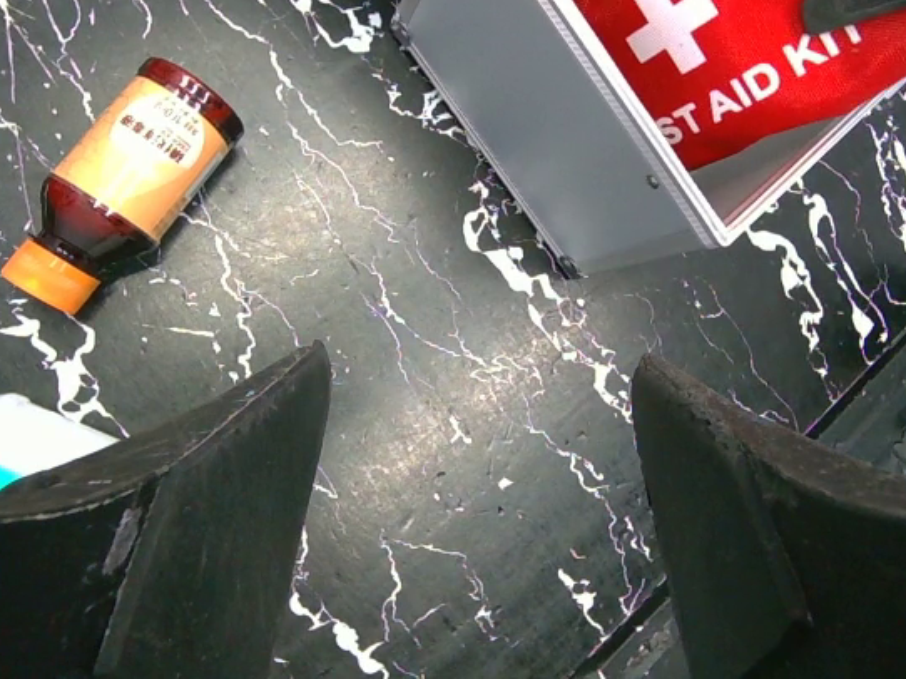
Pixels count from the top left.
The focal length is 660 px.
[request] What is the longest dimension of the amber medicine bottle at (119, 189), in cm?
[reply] About 9.7 centimetres, I think.
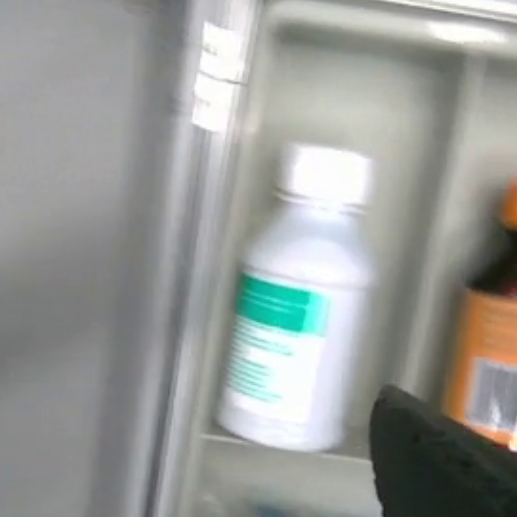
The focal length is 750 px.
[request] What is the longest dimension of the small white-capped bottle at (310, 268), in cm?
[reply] About 9.9 centimetres, I think.
